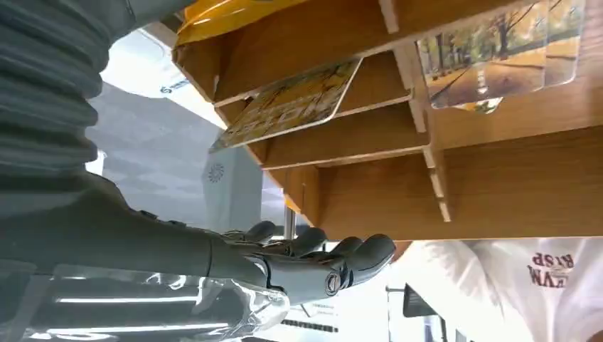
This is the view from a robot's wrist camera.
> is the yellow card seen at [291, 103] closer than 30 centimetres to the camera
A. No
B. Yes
B
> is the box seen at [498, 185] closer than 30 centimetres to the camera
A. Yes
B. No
A
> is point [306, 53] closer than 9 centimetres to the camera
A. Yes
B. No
B
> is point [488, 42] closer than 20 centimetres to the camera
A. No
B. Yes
B
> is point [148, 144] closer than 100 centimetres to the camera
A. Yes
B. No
B
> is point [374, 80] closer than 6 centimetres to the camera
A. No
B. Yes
A
